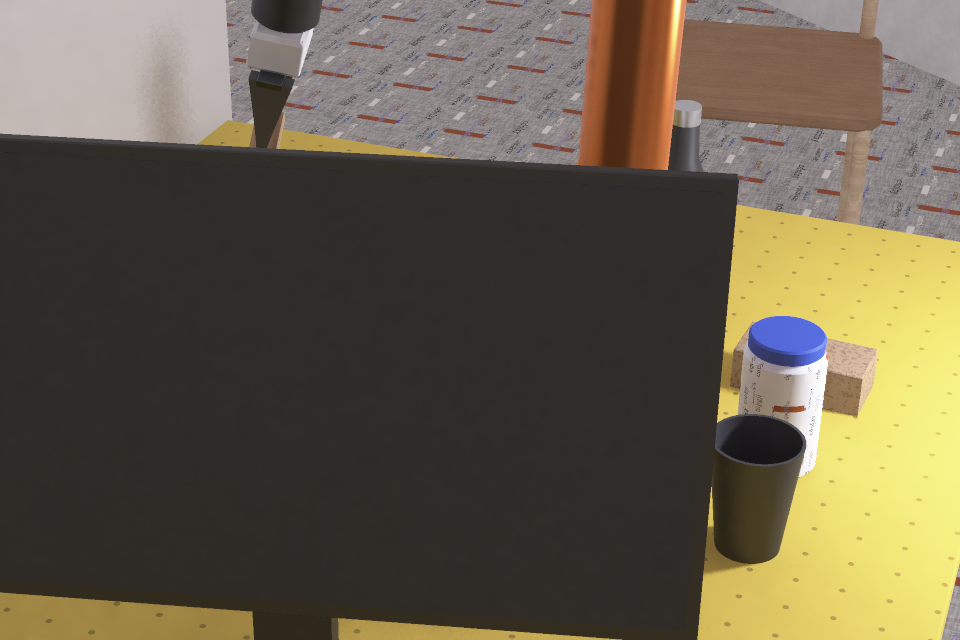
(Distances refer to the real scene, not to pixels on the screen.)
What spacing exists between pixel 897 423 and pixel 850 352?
0.271 ft

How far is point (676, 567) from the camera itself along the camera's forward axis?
3.921 feet

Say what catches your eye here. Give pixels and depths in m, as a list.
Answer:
- cup [754, 488]: 1.484 m

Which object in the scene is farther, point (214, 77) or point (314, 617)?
point (214, 77)

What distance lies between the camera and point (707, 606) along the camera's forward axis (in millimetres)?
1480

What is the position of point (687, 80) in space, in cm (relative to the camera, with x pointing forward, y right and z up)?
(322.6, 36.6, 42.2)

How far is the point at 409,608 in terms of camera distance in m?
1.23

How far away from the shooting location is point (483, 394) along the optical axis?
114.6 cm

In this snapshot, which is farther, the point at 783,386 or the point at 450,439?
the point at 783,386

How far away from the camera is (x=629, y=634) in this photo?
122.6cm

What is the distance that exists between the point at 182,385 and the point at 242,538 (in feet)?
0.40

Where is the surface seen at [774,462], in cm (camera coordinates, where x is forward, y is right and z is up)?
(154.4, 24.8, -12.0)

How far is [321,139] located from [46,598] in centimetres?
94.1

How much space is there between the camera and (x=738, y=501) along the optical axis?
4.910ft

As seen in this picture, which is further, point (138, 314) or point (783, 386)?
point (783, 386)

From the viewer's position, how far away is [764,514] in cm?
150.0

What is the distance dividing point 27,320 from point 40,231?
0.214 ft

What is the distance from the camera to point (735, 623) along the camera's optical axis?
1462mm
